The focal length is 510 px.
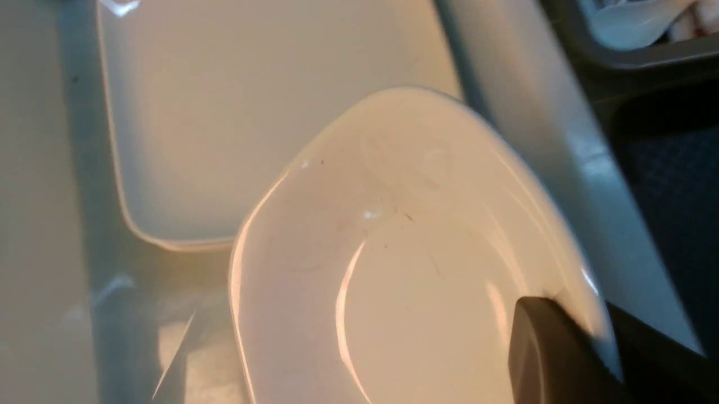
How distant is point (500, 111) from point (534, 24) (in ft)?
0.20

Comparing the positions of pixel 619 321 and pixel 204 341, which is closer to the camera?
pixel 619 321

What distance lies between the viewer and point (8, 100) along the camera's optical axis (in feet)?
1.32

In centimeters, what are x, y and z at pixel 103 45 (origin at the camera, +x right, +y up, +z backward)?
(-18.9, 11.9, -37.3)

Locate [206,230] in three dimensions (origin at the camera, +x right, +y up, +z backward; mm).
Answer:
(-99, -14, -325)

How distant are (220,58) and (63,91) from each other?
195 millimetres

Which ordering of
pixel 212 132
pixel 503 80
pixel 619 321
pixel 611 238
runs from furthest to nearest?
pixel 212 132 > pixel 503 80 > pixel 611 238 > pixel 619 321

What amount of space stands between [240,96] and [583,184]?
23.2 centimetres

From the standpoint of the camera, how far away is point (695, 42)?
11.72 inches

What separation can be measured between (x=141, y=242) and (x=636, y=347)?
396mm

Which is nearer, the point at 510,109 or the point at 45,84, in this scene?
the point at 510,109

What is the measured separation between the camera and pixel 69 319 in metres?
0.40

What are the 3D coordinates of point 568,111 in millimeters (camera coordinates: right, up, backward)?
(97, 46, -239)

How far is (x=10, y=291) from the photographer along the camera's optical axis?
0.36 metres

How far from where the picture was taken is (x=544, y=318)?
103 mm

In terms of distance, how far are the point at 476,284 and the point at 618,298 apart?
0.12 metres

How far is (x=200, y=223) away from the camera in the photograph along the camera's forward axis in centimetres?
32.7

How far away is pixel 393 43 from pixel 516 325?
0.26 meters

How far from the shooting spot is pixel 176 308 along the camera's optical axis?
397 mm

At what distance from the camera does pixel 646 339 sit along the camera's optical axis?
94 millimetres

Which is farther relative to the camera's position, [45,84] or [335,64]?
[45,84]

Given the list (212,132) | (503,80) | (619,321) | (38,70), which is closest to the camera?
(619,321)

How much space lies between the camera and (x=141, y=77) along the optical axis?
368mm
